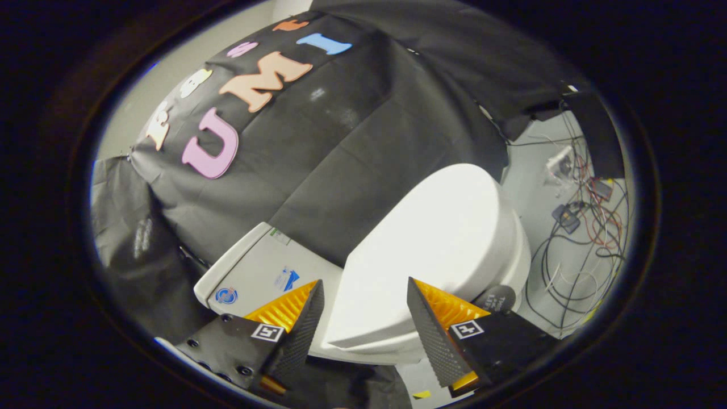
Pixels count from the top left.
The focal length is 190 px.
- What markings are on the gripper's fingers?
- Each finger mount has a square black-and-white marker on it.
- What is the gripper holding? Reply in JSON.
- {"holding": null}
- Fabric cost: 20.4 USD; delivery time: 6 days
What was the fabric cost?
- The fabric cost was 20.4 USD.
- Quick check: how far is the crumpled black cloth wall at (341, 147) from the spot at (280, 201)? In inches, please. Round it. Answer in a sentence.
- From the crumpled black cloth wall at (341, 147) to the spot at (280, 201) it is 12 in.
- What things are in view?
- White toilet, black cloth, colourful letters, cables, gripper fingers
- Need depth of the crumpled black cloth wall at (341, 147) from the camera. In inches, please. Round it. Answer in a sentence.
- The crumpled black cloth wall at (341, 147) has a depth from the camera of 24 in.
- whether the spot at (271, 112) is farther from the viewer than the spot at (416, 107)
True or false?
- False.
- Is the spot at (311, 246) nearer the camera than the spot at (289, 322), or is it the reverse? Answer in a sentence.
- Looking at the spot at (311, 246) and the spot at (289, 322), what sits nearer the lens is the spot at (289, 322).
